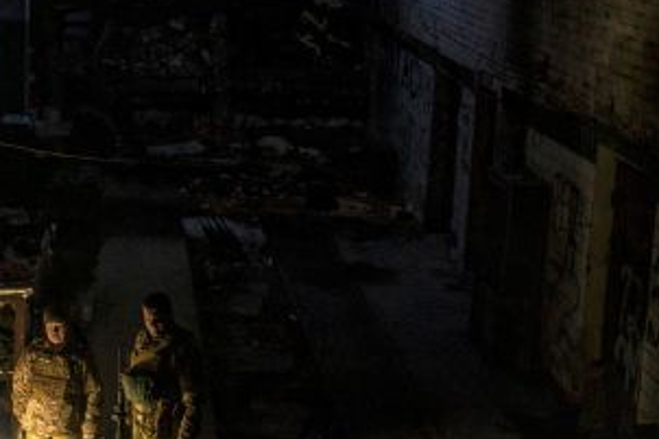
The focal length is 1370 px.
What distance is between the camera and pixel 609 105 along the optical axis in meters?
11.5

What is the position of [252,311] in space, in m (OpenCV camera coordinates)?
(-0.82, 0.96, 14.48)

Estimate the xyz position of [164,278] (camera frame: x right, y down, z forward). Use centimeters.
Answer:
(-181, 64, 1508)

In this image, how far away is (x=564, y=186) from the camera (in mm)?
12760

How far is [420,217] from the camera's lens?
18.8 m

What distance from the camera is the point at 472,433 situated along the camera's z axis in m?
11.7

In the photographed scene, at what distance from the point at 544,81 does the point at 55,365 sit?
6376mm

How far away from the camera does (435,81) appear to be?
708 inches

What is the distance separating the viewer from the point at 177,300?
47.0 ft

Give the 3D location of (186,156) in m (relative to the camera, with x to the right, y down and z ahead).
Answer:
(-2.20, -0.98, 21.01)

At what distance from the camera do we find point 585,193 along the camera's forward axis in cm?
1213

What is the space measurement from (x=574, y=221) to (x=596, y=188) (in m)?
0.68

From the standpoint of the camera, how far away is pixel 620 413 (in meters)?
10.7

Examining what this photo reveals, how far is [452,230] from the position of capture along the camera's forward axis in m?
17.6
